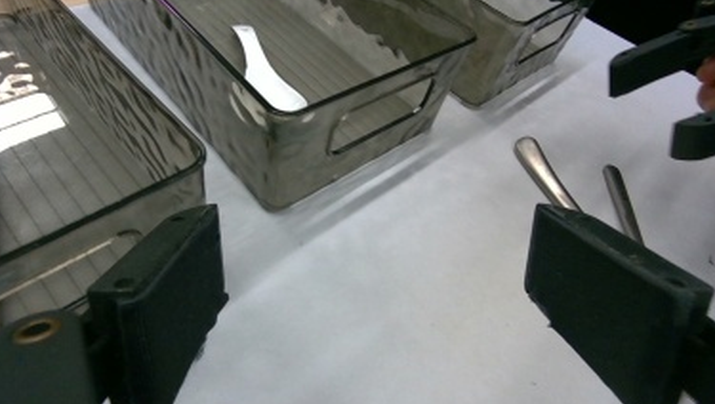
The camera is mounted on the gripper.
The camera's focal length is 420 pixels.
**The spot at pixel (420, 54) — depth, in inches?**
11.5 in

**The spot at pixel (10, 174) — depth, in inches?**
8.4 in

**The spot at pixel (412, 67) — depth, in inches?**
8.7 in

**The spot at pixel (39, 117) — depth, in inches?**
9.4 in

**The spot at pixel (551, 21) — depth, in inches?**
12.6 in

